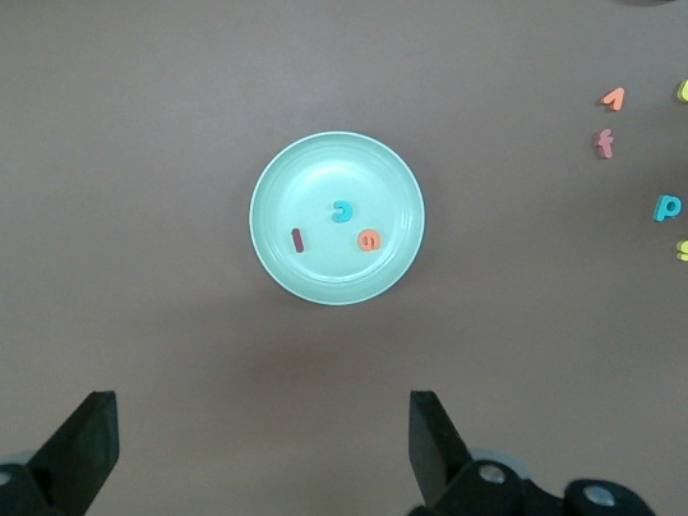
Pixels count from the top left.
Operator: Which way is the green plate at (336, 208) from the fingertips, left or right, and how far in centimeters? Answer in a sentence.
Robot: Laterally, the green plate at (336, 208) lies away from the gripper tips by 5.6 centimetres right.
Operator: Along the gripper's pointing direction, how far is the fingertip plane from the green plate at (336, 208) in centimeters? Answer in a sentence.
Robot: The forward distance from the fingertips along the gripper's pointing direction to the green plate at (336, 208) is 41.8 centimetres.
